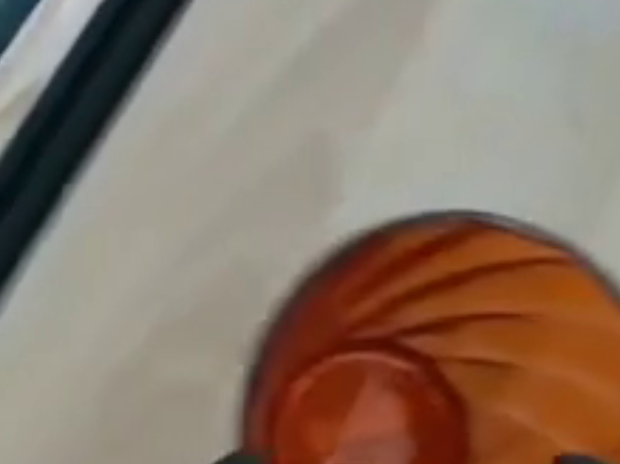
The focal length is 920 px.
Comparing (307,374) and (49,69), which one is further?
(49,69)

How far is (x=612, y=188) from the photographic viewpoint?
31.3 cm

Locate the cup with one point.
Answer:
[462,428]

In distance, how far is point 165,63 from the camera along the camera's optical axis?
0.995 feet

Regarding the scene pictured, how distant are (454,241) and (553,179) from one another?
0.145m

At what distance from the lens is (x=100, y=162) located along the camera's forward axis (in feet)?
0.961

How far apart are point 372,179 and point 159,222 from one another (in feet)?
0.228

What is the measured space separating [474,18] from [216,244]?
118 mm

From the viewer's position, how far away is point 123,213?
29.0cm

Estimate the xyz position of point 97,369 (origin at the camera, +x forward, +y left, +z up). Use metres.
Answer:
(0.277, 0.064, -0.042)

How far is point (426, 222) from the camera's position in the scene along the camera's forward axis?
0.589ft

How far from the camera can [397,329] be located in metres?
0.178

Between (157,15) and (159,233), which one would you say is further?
(157,15)

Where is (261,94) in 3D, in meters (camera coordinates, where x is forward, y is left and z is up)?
(0.305, 0.015, 0.044)

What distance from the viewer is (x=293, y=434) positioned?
16.9cm

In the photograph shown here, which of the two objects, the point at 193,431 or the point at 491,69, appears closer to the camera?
the point at 193,431

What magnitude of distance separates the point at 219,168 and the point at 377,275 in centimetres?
13.2

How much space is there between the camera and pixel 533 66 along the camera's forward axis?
31.9 cm
